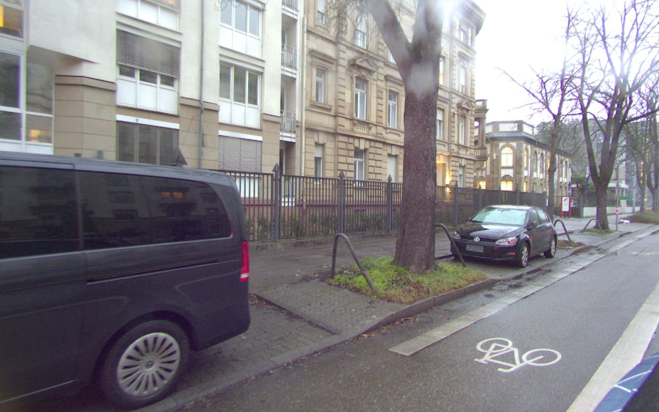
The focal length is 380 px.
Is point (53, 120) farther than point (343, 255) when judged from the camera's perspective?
Yes

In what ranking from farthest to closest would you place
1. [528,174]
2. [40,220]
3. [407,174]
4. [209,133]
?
1. [528,174]
2. [209,133]
3. [407,174]
4. [40,220]

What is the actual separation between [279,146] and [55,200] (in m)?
15.0

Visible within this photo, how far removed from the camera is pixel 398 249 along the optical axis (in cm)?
718

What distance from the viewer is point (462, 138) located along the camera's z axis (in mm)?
30391

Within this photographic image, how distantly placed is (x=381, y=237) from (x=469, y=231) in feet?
13.1

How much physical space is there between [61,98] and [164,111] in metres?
3.06

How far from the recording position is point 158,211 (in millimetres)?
2985

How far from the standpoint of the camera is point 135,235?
9.27 ft

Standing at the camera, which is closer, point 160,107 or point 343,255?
point 343,255

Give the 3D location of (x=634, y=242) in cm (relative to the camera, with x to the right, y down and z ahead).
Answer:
(1153, 133, 1452)

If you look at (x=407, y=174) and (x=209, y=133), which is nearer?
(x=407, y=174)

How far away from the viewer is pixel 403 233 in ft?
23.5

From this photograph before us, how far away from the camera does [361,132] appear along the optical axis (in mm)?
20842

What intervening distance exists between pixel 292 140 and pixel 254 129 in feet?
7.09

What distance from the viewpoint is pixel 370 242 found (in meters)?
11.8

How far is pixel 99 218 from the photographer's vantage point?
8.70ft

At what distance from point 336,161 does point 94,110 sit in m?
11.2

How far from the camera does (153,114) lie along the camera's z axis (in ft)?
43.6

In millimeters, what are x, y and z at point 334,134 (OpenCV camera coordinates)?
(256, -3625, 19831)

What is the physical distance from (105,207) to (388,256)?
6.40m

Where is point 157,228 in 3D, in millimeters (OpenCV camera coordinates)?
(-1348, 169, 2942)

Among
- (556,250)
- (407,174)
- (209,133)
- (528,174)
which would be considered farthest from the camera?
(528,174)
